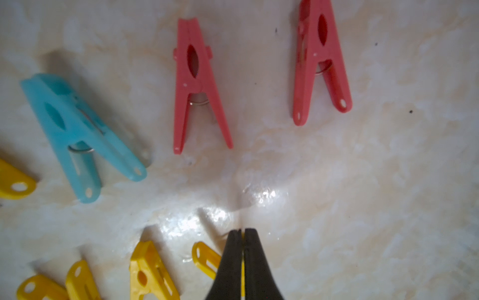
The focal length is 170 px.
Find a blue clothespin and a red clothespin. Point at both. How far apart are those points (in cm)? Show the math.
Blue clothespin: at (77, 132), depth ≈ 7.2 cm
Red clothespin: at (318, 50), depth ≈ 7.8 cm
Offset across the image ≈ 11.3 cm
Depth offset = 7.8 - 7.2 = 0.6 cm
Total distance = √(offset across the image² + depth offset²) = √(11.3² + 0.6²) = 11.3 cm
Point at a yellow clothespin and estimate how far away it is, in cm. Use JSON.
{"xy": [150, 279], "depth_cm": 10.0}
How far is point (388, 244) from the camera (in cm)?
14.2
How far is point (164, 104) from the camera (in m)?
0.085
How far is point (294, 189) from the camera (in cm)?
11.2
